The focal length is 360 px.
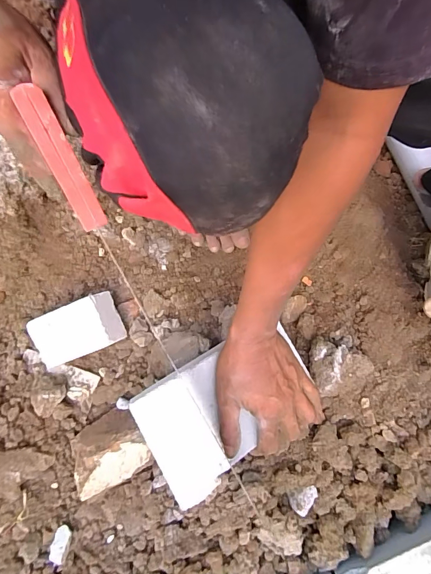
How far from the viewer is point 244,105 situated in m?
0.148

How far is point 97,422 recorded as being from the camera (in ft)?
1.766

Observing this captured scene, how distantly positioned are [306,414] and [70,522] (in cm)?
34.7

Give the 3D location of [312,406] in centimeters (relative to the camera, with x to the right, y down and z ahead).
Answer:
(11.6, 13.7, 42.6)

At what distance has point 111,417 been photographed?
534 millimetres

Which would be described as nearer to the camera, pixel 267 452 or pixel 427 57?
pixel 427 57

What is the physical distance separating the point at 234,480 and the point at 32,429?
0.279 m

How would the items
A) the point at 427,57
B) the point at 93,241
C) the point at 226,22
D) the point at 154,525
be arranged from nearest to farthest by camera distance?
the point at 226,22 < the point at 427,57 < the point at 154,525 < the point at 93,241

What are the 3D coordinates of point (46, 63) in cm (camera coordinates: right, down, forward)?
(-12.7, -17.4, 28.7)

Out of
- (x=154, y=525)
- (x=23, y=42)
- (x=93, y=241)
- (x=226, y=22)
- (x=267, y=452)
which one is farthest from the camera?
(x=93, y=241)

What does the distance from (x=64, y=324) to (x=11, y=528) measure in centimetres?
25.3

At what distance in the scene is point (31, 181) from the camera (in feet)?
1.744

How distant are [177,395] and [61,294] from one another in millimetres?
281

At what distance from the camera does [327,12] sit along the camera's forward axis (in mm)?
182

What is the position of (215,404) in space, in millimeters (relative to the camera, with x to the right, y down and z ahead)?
(4, 129, 426)

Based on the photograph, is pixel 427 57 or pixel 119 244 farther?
pixel 119 244

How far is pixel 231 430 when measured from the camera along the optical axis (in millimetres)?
406

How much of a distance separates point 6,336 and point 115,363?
0.583 ft

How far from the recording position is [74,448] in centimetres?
52.8

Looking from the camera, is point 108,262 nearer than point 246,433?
No

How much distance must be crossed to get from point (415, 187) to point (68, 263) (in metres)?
0.727

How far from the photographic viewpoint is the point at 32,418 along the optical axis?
21.69 inches

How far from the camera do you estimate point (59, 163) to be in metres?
0.303
